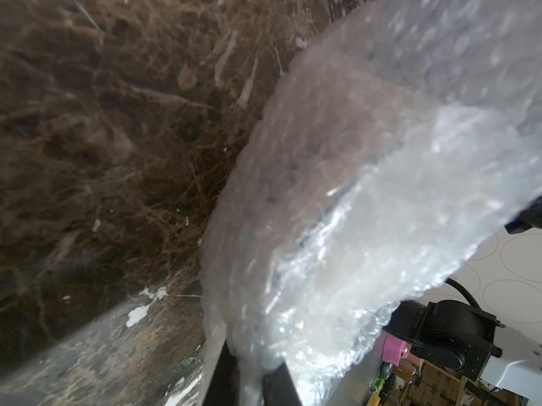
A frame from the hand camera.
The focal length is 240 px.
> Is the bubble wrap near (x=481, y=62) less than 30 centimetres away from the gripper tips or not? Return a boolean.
true
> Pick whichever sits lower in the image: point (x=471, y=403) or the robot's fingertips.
point (x=471, y=403)
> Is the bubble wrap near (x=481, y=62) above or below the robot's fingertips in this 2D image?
above
